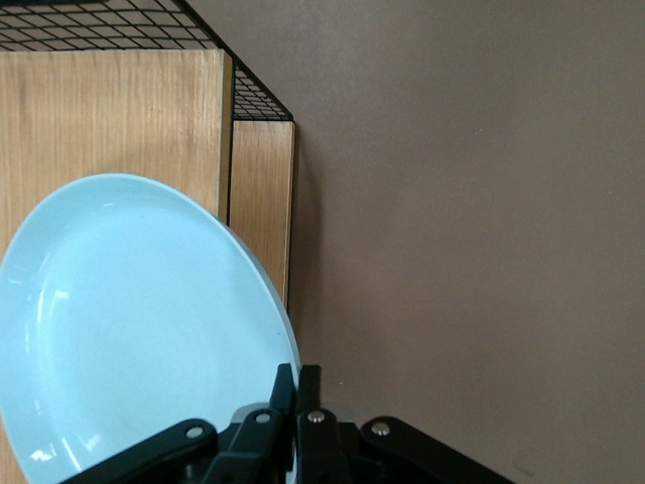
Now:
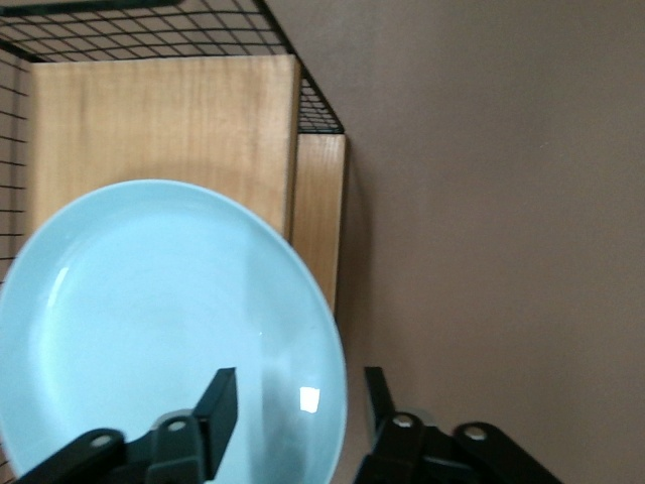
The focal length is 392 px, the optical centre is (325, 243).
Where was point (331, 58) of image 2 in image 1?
[279, 47]
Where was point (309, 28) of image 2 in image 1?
[258, 16]
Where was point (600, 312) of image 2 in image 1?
[527, 285]
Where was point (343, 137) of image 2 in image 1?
[291, 124]
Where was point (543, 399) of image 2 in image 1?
[477, 366]
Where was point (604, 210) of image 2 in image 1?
[531, 192]
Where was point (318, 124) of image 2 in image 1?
[267, 111]
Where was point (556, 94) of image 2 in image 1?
[489, 83]
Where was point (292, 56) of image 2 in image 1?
[222, 51]
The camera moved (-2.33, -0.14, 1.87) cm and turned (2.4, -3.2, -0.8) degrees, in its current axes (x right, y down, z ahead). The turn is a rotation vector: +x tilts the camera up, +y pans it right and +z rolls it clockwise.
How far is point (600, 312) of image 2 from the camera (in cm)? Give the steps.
Match in image 1: (527, 285)
Lens distortion: small
Corrected for the turn = (527, 285) rotated by (-2.4, 3.2, 0.8) degrees = (556, 306)
Disparity in x = 556 - 600 = -44 px
Pixels from centre = 556 - 325 = 231 px
Depth = (focal length · move right - pixels from centre · move ahead) / disparity = (392 · (-2.33) - 231 · 1.87) / (-44) = (-913.36 - 431.97) / (-44) = -1345.33 / (-44) = 30.6 cm
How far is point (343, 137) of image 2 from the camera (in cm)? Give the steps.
Match in image 1: (291, 124)
Lens distortion: small
Corrected for the turn = (291, 124) rotated by (-2.4, 3.2, 0.8) degrees = (315, 142)
Disparity in x = 315 - 343 = -28 px
Pixels from centre = 315 - 325 = -10 px
Depth = (focal length · move right - pixels from centre · move ahead) / disparity = (392 · (-2.33) - (-10) · 1.87) / (-28) = (-913.36 - (-18.7)) / (-28) = -894.66 / (-28) = 32.0 cm
